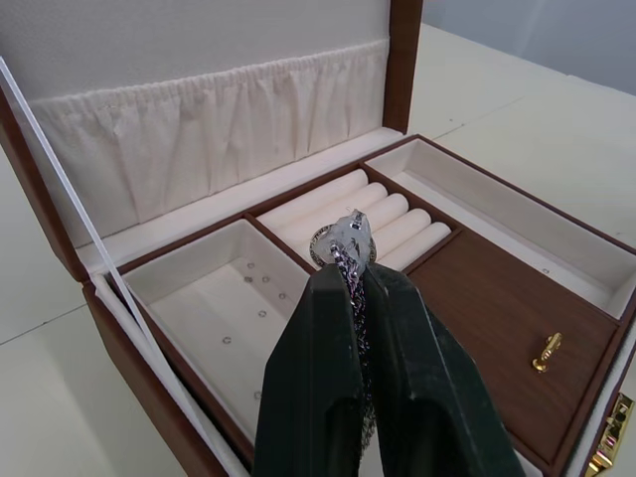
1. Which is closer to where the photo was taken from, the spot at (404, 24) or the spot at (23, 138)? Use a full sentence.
Checking the spot at (404, 24) against the spot at (23, 138), the one with less depth is the spot at (23, 138).
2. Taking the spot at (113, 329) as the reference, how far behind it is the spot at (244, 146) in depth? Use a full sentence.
Along the depth axis, the spot at (244, 146) lies beyond the spot at (113, 329) by 6.8 cm.
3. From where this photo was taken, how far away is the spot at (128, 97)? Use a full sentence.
The range from the camera to the spot at (128, 97) is 15.9 cm.
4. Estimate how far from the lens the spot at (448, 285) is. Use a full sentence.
The spot at (448, 285) lies at roughly 17.6 cm from the camera.
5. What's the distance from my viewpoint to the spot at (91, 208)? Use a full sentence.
The estimated depth of the spot at (91, 208) from the camera is 16.2 cm.
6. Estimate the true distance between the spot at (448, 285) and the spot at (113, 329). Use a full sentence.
Taking depth into account, the spot at (448, 285) and the spot at (113, 329) are 13.8 cm apart.
